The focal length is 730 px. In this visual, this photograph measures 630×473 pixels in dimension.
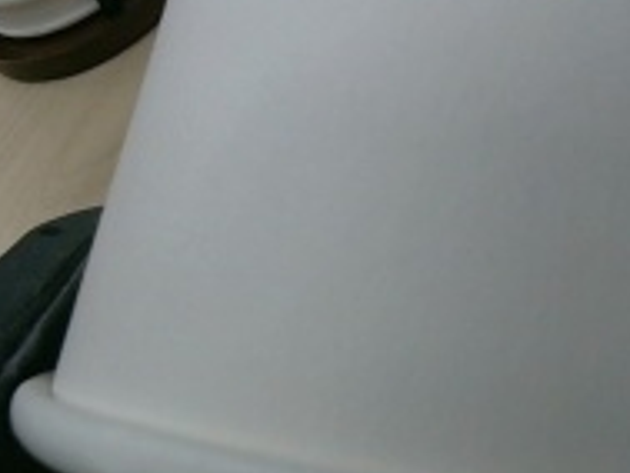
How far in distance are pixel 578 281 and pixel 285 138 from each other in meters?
0.026

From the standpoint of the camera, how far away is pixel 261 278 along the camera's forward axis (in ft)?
0.190

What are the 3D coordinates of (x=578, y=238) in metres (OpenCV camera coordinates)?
(0.020, 0.000, 0.053)

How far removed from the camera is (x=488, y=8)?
0.058 meters

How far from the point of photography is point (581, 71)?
56mm

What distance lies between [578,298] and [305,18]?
0.032 meters

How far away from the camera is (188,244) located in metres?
0.062

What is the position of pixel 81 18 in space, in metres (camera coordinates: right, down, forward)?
(-0.087, -0.082, 0.269)

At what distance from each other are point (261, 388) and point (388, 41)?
29 mm

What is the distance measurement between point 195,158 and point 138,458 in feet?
0.081

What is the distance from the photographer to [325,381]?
55 mm

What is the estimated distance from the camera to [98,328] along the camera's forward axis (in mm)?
66

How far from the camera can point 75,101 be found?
0.885ft

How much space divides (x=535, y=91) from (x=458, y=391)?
0.024 metres

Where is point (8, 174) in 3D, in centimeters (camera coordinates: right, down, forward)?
(-10.9, -2.2, 26.0)

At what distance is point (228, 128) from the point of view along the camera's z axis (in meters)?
0.062

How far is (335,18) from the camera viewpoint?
60 mm
